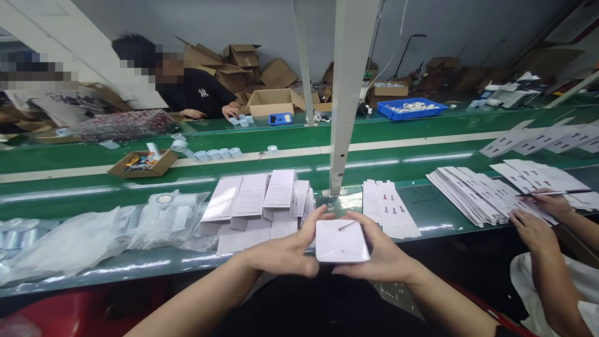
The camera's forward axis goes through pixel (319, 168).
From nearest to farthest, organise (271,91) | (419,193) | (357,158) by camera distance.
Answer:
(419,193), (357,158), (271,91)

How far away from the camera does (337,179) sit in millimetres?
505

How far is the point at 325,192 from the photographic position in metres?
0.653

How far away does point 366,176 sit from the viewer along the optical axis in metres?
0.721

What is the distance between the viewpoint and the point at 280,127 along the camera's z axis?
1.088m

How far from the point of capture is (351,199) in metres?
0.631

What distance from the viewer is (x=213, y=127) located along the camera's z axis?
1440 mm

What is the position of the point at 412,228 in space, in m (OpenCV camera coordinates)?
(0.345, 0.294, 0.548)

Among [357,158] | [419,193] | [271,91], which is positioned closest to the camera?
[419,193]

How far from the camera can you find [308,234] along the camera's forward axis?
0.230 metres

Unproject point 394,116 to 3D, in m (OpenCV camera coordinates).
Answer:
(0.559, -0.518, 1.105)

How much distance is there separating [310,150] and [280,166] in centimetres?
21.8

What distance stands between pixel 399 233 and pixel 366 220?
410 mm

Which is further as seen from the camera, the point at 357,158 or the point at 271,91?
the point at 271,91

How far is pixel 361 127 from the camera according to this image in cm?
123.7

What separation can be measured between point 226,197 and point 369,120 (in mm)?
1179

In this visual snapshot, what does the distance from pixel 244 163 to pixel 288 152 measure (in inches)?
10.43

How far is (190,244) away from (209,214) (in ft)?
0.876

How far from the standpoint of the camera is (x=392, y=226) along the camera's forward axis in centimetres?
54.7

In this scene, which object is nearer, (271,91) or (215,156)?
(215,156)

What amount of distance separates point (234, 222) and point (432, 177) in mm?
834

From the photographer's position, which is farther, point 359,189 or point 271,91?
point 271,91

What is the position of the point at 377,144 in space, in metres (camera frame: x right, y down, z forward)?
(0.335, -0.186, 0.862)
